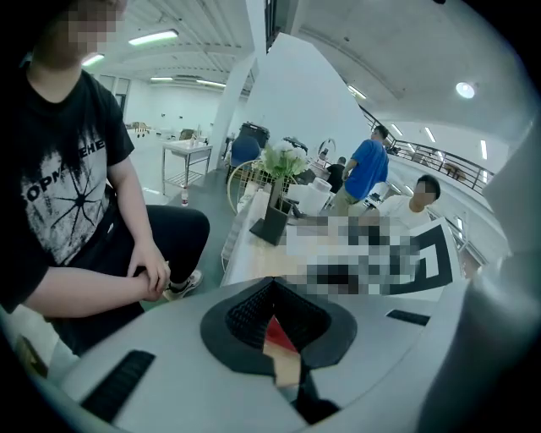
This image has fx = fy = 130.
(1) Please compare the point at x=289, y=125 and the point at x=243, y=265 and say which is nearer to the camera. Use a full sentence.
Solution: When the point at x=289, y=125 and the point at x=243, y=265 are compared by distance to the camera, the closer is the point at x=243, y=265.
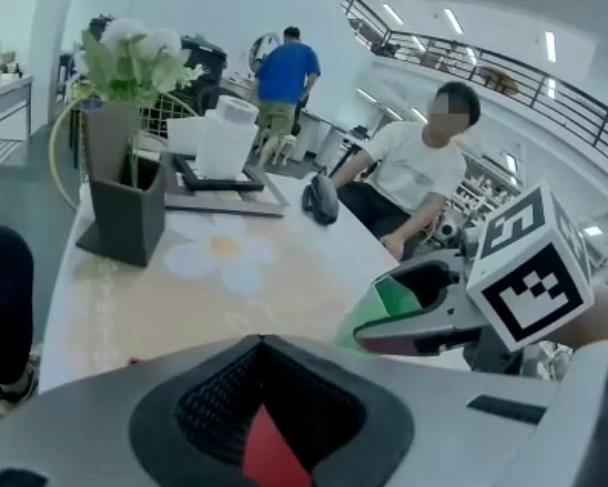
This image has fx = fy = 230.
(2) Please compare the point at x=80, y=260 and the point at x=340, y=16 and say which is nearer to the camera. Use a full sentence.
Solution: When the point at x=80, y=260 and the point at x=340, y=16 are compared by distance to the camera, the closer is the point at x=80, y=260.
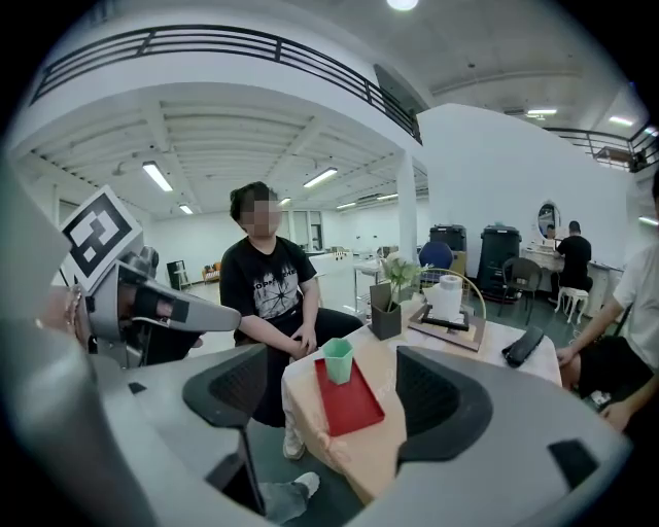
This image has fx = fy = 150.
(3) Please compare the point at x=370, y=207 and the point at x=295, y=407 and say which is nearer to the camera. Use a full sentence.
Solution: When the point at x=370, y=207 and the point at x=295, y=407 are compared by distance to the camera, the closer is the point at x=295, y=407.
